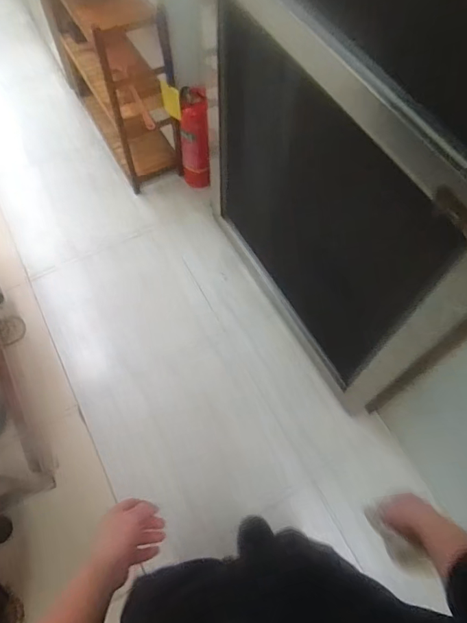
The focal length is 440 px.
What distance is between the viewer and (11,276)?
1.843 meters

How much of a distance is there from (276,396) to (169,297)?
56.9 centimetres

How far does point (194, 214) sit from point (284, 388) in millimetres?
853

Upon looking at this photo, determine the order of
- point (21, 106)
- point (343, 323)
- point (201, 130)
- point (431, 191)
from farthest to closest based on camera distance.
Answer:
point (21, 106)
point (201, 130)
point (343, 323)
point (431, 191)

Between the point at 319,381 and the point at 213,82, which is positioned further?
the point at 319,381

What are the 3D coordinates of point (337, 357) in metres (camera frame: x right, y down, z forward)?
(0.366, 0.161, 1.533)

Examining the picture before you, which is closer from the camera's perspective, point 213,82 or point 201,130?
point 213,82

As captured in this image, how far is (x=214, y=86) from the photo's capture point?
1.320 meters

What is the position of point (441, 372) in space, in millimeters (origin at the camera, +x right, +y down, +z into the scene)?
(586, 171, 1228)

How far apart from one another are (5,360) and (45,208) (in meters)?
0.707

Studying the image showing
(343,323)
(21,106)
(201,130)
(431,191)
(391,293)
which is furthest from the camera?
(21,106)

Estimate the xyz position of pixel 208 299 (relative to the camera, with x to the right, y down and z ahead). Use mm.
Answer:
(-102, -48, 1745)

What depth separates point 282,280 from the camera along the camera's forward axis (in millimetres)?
1671

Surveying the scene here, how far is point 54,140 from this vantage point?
217.3 centimetres

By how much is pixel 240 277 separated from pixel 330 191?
592mm

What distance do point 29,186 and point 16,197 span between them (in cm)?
7.9

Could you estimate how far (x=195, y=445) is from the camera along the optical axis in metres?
1.505

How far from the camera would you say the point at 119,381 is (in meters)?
1.584

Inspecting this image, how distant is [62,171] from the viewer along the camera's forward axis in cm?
198.8

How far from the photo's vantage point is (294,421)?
59.50 inches

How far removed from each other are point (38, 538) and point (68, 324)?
2.485 ft

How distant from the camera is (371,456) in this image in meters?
1.501

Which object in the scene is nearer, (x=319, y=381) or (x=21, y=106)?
(x=319, y=381)
